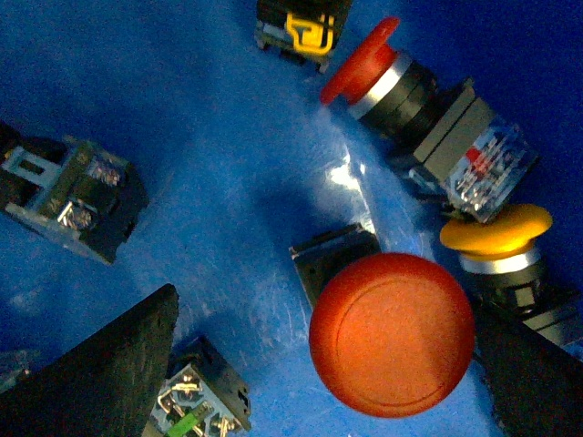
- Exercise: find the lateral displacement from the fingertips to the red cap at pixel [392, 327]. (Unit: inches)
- 0.5 inches to the right
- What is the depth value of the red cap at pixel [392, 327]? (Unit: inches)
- 3.1 inches
